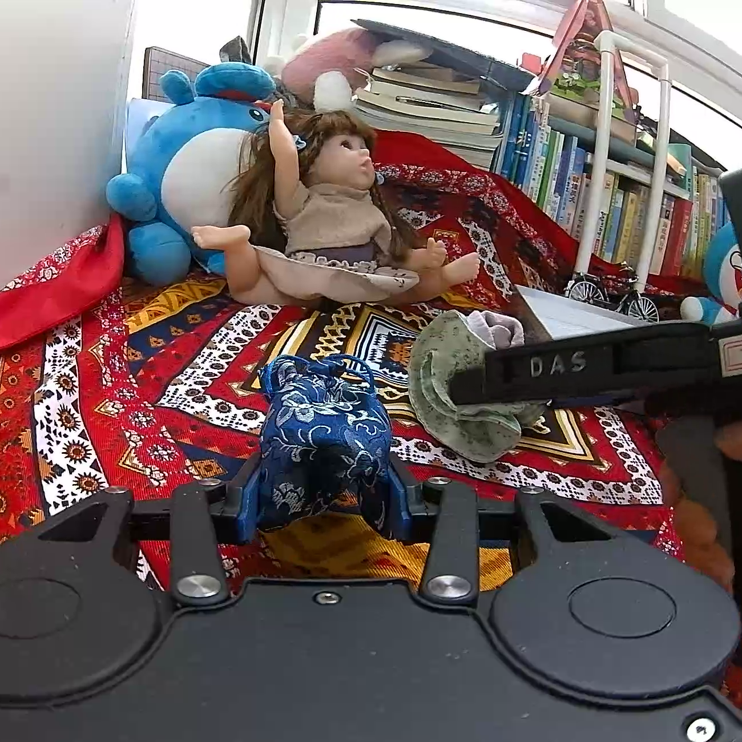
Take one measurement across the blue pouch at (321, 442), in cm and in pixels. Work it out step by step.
True span ≈ 4.1 cm
Endpoints: (260, 442), (390, 443)
Apparent span = √((390 - 260)² + (443 - 442)²) = 130 px
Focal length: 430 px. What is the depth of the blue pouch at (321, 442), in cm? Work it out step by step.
Depth = focal length × true span / apparent span = 430 × 4.1 / 130 = 13.6 cm
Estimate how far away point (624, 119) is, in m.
0.49
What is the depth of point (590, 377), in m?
0.12
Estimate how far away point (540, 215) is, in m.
0.51
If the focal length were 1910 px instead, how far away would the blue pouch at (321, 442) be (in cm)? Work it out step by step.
Depth = focal length × true span / apparent span = 1910 × 4.1 / 130 = 60.2 cm
